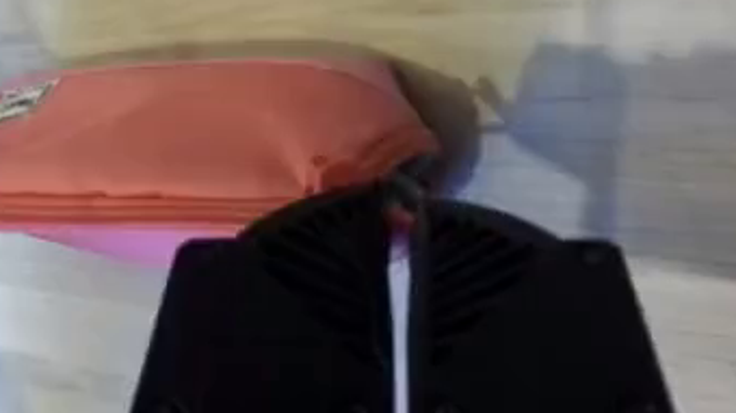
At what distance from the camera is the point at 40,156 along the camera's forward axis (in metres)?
0.270

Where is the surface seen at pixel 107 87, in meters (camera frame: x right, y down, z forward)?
(-0.100, -0.046, 0.304)

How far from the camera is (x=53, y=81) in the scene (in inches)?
12.80

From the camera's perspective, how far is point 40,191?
0.260 meters

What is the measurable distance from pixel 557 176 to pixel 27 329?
13.44 inches

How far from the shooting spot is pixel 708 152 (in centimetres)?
24.2

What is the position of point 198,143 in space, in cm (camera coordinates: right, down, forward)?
(-5.4, -2.0, 25.2)

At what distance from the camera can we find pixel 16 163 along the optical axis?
0.889ft

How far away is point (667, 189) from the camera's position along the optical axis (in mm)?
253

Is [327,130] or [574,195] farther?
[574,195]

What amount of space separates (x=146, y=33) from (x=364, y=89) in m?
0.129

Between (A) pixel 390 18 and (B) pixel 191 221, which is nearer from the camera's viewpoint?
(B) pixel 191 221

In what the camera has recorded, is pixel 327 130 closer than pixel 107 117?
Yes

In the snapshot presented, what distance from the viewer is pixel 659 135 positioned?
0.811 feet

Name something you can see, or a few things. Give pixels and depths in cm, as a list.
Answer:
- bag (169, 137): 26.1 cm

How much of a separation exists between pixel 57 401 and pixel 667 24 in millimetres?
408

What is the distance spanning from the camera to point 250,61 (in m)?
0.296

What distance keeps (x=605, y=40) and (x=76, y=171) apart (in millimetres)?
174
